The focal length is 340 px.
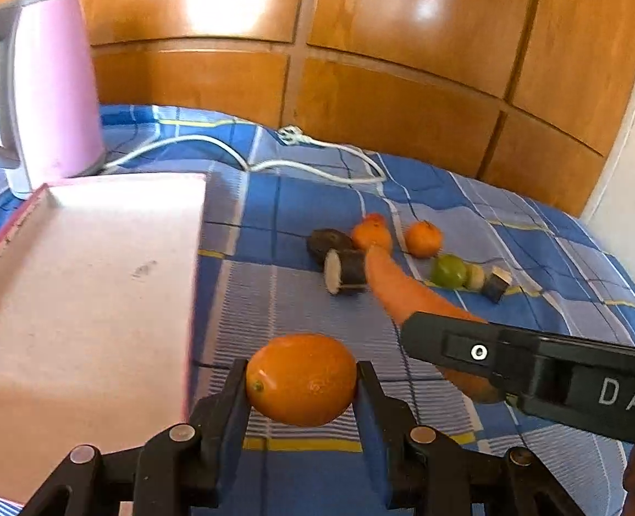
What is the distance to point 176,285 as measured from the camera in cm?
22.9

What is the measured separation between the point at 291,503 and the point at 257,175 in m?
0.314

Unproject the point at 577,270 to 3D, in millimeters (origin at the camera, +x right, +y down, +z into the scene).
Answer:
(405, 12, 412)

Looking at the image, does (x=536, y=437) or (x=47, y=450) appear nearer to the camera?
(x=47, y=450)

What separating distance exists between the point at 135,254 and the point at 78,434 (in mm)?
154

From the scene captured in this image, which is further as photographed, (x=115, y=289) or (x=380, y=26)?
(x=380, y=26)

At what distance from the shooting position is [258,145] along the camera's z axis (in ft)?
1.489

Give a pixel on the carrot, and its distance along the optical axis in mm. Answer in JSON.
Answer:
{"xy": [414, 296], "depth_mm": 146}

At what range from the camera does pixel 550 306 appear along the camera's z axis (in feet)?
1.011

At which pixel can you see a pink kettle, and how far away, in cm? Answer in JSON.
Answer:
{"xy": [40, 90], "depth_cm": 22.9}

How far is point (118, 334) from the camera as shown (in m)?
0.184

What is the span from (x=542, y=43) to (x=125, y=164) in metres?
0.727

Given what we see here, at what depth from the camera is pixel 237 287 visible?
245 mm

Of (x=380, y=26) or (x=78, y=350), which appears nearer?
(x=78, y=350)

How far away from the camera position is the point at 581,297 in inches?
13.96

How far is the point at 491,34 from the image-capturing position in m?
0.433

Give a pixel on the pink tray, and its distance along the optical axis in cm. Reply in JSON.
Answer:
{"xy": [29, 337], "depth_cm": 16.1}

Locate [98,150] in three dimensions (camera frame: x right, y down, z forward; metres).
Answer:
(-0.267, -0.138, 0.339)

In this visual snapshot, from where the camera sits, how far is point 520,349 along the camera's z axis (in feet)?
0.257

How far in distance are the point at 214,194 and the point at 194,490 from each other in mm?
317
